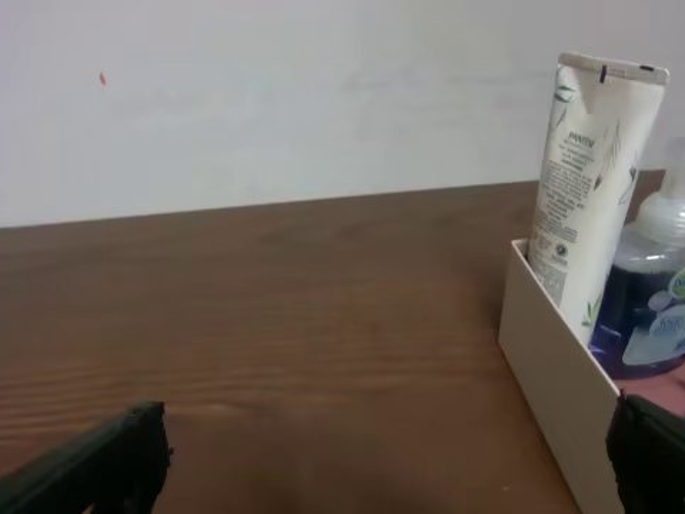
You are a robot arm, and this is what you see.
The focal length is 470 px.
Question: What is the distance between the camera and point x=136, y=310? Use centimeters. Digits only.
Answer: 43.5

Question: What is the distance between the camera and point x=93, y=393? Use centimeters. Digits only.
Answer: 34.8

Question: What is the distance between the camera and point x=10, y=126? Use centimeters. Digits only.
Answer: 55.1

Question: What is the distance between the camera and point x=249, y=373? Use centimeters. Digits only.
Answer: 35.3

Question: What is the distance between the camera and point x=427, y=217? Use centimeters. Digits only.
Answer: 55.7

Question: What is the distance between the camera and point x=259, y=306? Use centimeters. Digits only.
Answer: 42.5

